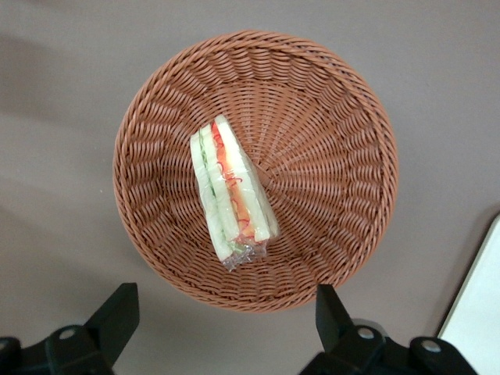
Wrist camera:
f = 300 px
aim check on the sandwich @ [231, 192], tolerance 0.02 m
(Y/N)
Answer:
N.
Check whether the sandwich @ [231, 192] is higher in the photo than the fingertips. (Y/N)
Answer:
Y.
